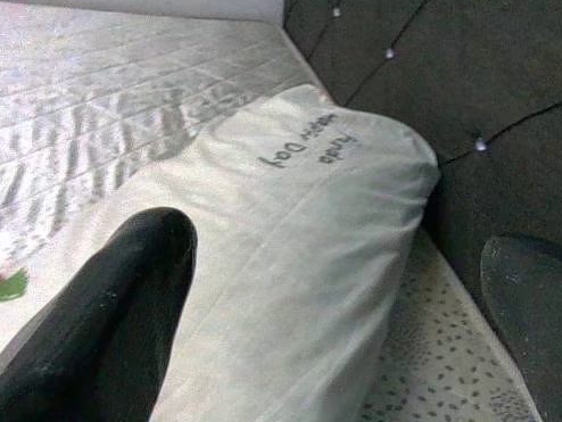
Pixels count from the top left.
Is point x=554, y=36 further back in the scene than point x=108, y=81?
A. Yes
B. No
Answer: B
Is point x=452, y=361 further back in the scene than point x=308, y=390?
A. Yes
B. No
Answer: A
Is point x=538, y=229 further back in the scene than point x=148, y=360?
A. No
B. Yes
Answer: B
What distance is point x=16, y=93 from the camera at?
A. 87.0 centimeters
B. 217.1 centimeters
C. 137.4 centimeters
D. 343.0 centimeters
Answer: A
